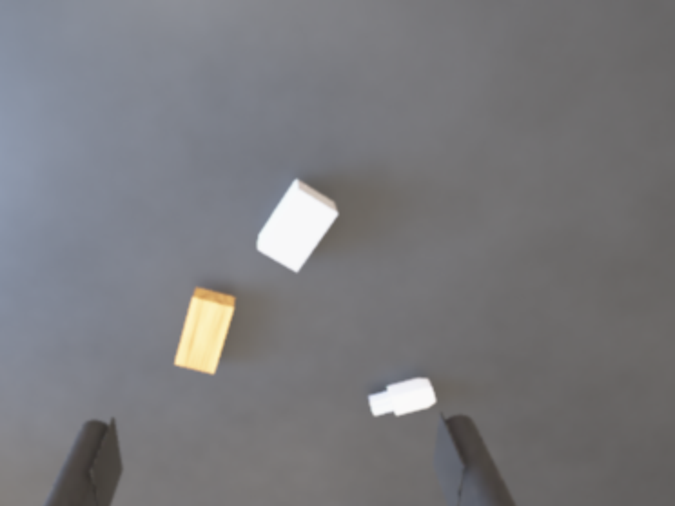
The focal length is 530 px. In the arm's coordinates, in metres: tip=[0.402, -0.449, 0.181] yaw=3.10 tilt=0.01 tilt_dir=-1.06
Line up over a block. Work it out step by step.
Block: at (296, 225)
Spot straight below the gripper: (276, 240)
Offset right in the image ≈ 0.012 m
Offset up in the image ≈ 0.009 m
Image right, in the arm's axes = (cos(yaw), sin(yaw)) = (cos(3.10), sin(3.10)) = (-0.999, 0.042)
Image up, in the arm's axes = (-sin(yaw), cos(yaw)) = (-0.042, -0.999)
Move = offset right × image right + offset up × image up = 0.012 × (-0.999, 0.042) + 0.009 × (-0.042, -0.999) = (-0.012, -0.008) m
Target = tip + move = (0.402, -0.449) + (-0.012, -0.008) = (0.390, -0.457) m
Distance to move = √((-0.012)² + (-0.008)²) = 0.014 m
Lined up already (within 0.02 m)? 0.014 < 0.02, so yes
